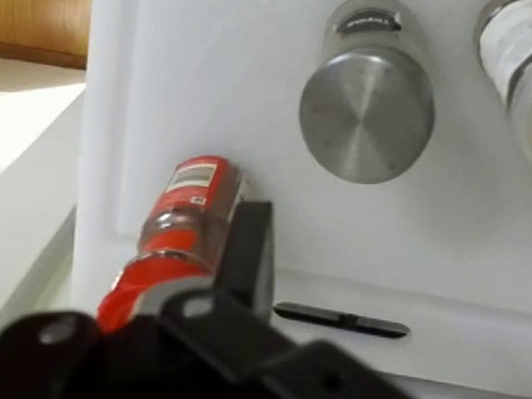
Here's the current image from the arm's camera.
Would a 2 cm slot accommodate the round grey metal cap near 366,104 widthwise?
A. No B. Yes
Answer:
A
